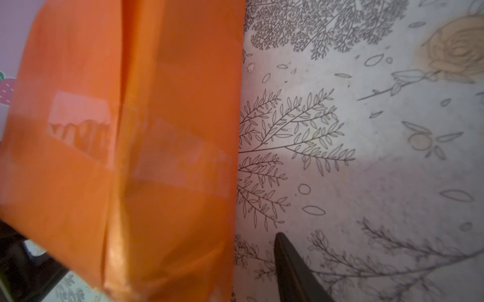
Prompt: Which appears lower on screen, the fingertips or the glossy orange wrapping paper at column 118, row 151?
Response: The fingertips.

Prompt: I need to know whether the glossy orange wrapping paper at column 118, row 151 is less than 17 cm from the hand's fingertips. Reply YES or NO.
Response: YES.

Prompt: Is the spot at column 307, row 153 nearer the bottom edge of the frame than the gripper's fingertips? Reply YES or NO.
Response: NO.

